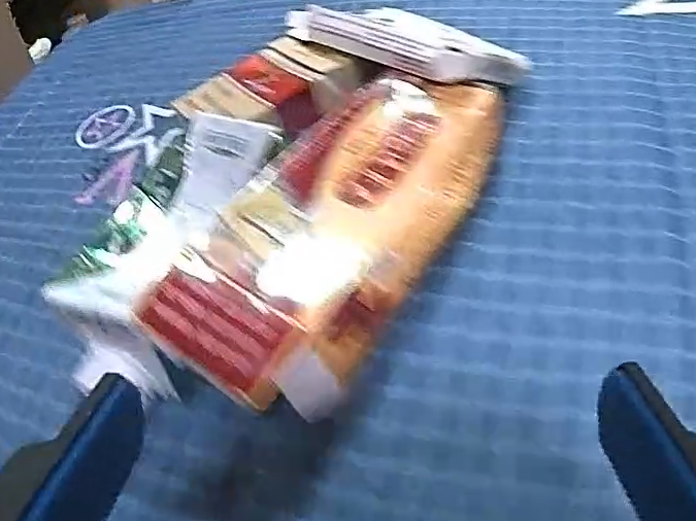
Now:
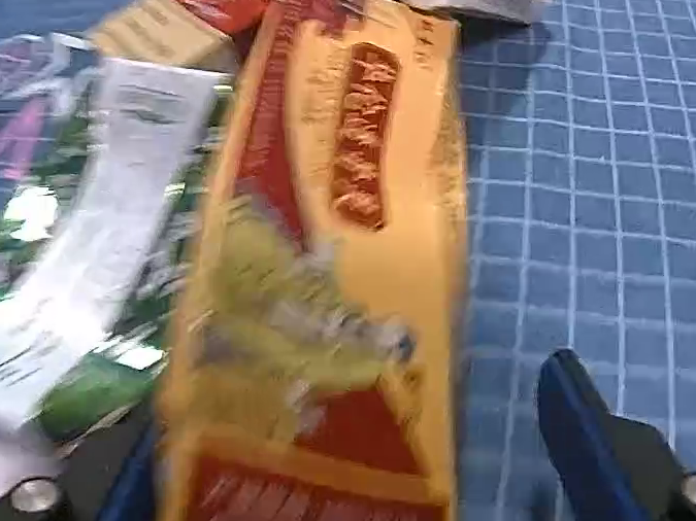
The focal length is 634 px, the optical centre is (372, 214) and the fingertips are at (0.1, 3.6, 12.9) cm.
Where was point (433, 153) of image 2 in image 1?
[436, 180]
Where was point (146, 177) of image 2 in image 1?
[220, 190]
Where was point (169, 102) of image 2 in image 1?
[238, 142]
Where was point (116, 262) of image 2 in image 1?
[197, 241]
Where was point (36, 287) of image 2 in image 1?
[141, 256]
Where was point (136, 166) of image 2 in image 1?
[213, 182]
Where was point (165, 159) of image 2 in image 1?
[233, 179]
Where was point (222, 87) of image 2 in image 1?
[275, 135]
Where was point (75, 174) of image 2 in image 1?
[170, 188]
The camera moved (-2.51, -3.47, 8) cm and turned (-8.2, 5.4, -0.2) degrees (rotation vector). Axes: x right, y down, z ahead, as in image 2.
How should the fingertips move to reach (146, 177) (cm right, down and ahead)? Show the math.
Match in image 1: (220, 190)
Lens distortion: small
Corrected for the turn = (220, 190) rotated by (8.2, -5.4, 0.2) degrees = (152, 95)
Disparity in y = 95 − 177 = -82 px
Pixels from centre = 95 − 214 = -119 px
Depth = (focal length × move down − pixels from centre × move ahead) / disparity = (634 × (-3.47) − (-119) × 8) / (-82) = (-2199.98 − (-952)) / (-82) = -1247.98 / (-82) = 15.2 cm
Right of the camera ≈ -5.7 cm
Down from the camera ≈ -0.9 cm
From the fingertips = (right, down, depth) − fingertips = (-5.7, -0.9, 15.2) − (0.1, 3.6, 12.9) = (-5.8, -4.5, 2.3) cm
If I closed now, would that point be between the fingertips? no
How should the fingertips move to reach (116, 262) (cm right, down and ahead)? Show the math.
Match in image 1: (197, 241)
Lens distortion: large, but it mostly cancels out here
Corrected for the turn = (197, 241) rotated by (8.2, -5.4, 0.2) degrees = (130, 149)
Disparity in y = 149 − 262 = -113 px
Pixels from centre = 149 − 214 = -65 px
Depth = (focal length × move down − pixels from centre × move ahead) / disparity = (634 × (-3.47) − (-65) × 8) / (-113) = (-2199.98 − (-520)) / (-113) = -1679.98 / (-113) = 14.9 cm
Right of the camera ≈ -6.4 cm
Down from the camera ≈ 1.2 cm
From the fingertips = (right, down, depth) − fingertips = (-6.4, 1.2, 14.9) − (0.1, 3.6, 12.9) = (-6.5, -2.4, 2.0) cm
If I closed now, would that point be between the fingertips? no
